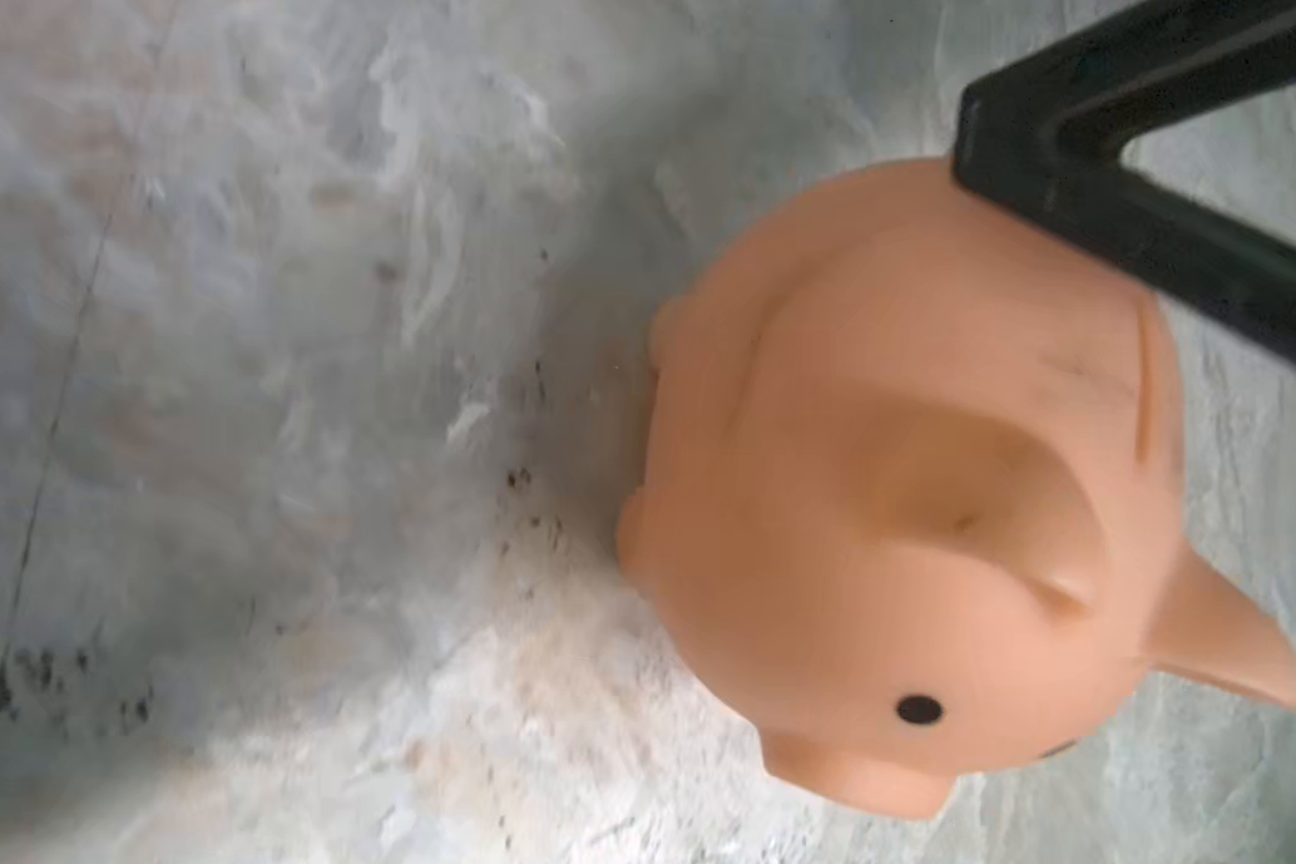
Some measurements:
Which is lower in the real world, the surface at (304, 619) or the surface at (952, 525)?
surface at (304, 619)
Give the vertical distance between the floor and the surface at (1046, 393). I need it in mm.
100
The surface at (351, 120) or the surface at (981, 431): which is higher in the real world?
surface at (981, 431)
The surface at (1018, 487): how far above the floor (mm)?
100
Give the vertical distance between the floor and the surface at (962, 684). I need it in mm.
87
